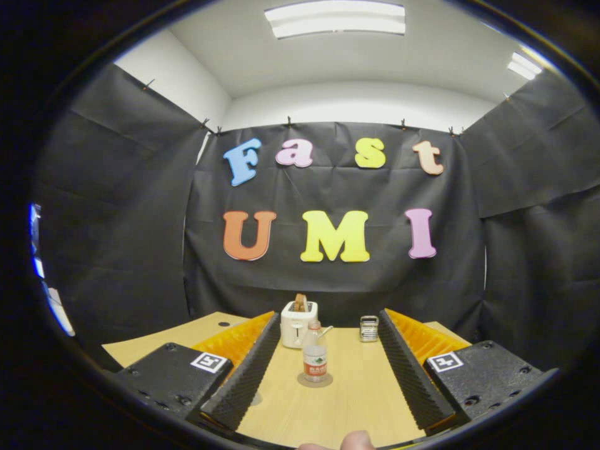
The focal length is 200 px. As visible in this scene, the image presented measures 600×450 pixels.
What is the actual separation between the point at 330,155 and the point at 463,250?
101.4 centimetres

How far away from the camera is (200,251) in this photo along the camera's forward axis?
116.8 centimetres

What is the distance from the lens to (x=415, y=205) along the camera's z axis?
0.987 metres

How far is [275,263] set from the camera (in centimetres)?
104.8

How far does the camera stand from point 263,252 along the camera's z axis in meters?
1.082

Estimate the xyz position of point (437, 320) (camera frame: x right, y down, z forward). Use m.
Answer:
(0.714, 0.589, 0.790)

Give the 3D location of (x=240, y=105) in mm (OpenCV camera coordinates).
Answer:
(-843, -1770, 2163)

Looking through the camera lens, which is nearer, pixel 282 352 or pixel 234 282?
pixel 282 352

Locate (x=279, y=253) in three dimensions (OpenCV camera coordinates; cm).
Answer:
(-10.8, 16.9, 106.0)

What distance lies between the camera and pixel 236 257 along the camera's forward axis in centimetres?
111.1

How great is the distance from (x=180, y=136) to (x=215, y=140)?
1.069 ft

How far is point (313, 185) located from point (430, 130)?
0.979 metres

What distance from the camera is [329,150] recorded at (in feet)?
3.896

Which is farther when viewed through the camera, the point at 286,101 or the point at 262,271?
the point at 286,101

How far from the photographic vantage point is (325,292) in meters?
0.942

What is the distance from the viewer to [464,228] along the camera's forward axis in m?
0.882

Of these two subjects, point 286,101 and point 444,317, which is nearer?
point 444,317

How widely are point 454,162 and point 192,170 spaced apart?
1820 mm

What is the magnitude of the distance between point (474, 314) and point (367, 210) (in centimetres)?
96.3

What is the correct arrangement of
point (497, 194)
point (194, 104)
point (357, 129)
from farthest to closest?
point (194, 104), point (357, 129), point (497, 194)

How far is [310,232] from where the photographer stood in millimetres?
1057

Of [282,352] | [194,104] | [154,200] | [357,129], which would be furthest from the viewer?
[194,104]

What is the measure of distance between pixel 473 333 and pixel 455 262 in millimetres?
555
